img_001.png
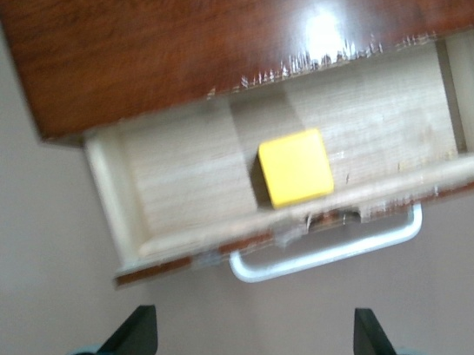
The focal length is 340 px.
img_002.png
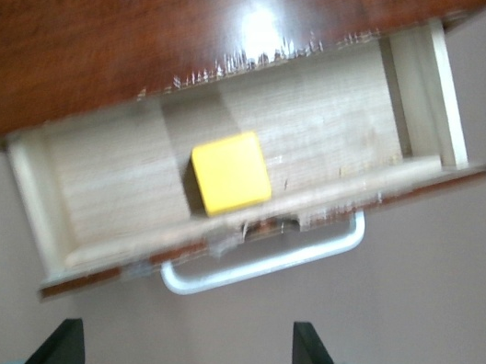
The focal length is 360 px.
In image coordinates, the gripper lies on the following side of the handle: left.
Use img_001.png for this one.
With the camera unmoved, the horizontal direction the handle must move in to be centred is left.
